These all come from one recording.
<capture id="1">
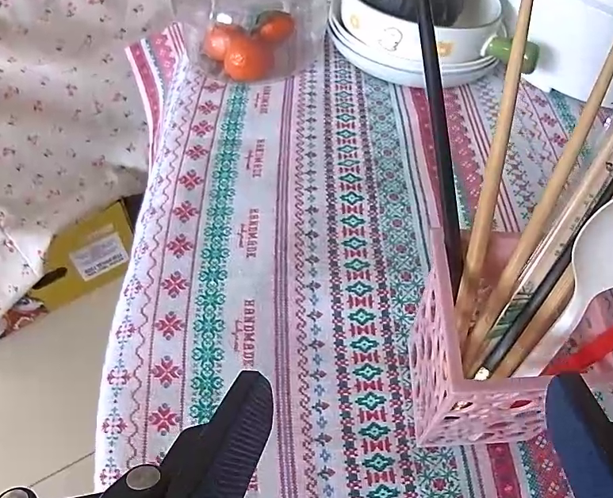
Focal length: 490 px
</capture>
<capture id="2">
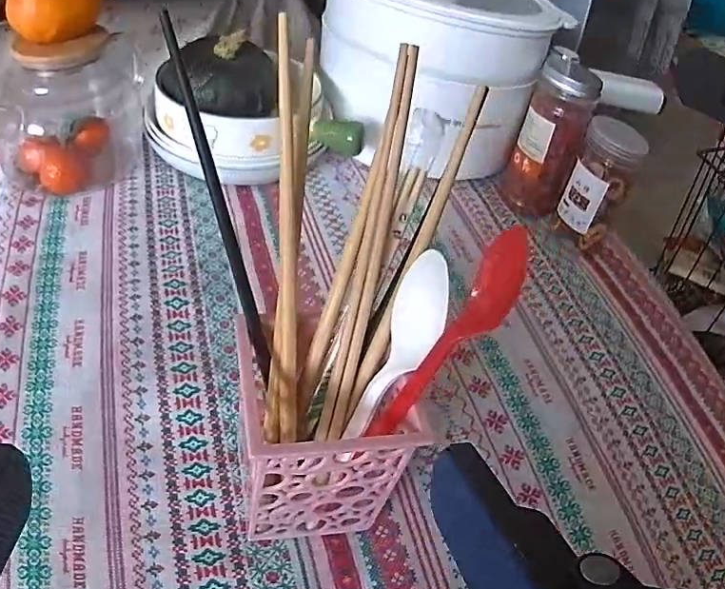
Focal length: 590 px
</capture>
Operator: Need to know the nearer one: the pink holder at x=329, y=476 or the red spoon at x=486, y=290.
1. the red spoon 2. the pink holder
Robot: 1. the red spoon
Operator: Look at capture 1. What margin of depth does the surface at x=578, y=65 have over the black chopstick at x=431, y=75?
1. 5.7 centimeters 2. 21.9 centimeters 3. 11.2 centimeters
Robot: 2. 21.9 centimeters
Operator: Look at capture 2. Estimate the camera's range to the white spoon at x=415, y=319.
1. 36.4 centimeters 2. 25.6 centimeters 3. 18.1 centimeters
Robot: 2. 25.6 centimeters
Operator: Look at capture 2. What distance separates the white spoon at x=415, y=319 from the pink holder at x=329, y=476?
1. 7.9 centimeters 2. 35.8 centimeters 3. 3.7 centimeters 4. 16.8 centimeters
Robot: 1. 7.9 centimeters
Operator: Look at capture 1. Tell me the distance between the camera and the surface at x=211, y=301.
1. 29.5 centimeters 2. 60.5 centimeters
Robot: 1. 29.5 centimeters
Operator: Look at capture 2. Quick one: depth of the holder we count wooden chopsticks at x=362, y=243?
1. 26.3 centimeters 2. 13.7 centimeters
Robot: 1. 26.3 centimeters
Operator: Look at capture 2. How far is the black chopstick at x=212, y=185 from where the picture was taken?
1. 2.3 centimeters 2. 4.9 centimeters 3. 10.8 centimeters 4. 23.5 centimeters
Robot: 4. 23.5 centimeters
